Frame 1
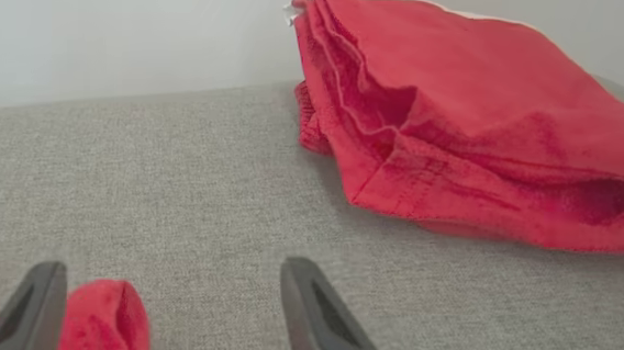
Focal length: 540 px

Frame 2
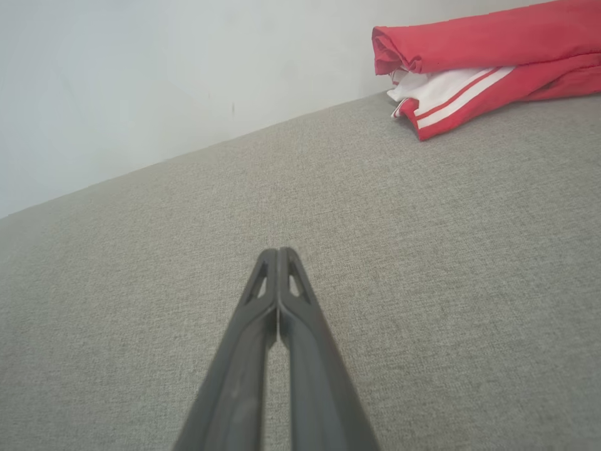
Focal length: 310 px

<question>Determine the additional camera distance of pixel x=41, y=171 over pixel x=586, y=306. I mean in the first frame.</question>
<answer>It's 0.040 metres deeper.</answer>
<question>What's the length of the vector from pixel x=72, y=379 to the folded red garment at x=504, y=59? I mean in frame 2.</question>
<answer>They're about 0.412 metres apart.</answer>
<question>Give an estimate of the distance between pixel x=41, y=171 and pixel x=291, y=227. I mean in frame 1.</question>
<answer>They're about 0.119 metres apart.</answer>
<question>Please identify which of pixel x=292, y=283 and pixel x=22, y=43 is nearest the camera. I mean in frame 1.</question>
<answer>Pixel x=292, y=283 is closer to the camera.</answer>
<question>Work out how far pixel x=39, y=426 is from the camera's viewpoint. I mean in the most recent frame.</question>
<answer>It's about 0.161 metres away.</answer>
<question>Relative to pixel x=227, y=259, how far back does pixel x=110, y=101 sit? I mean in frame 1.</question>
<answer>By about 0.128 metres.</answer>
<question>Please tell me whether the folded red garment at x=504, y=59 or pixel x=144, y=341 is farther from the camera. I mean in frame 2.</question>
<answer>I'd go with the folded red garment at x=504, y=59.</answer>
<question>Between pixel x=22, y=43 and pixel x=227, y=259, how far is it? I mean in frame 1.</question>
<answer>Somewhere around 0.338 metres.</answer>
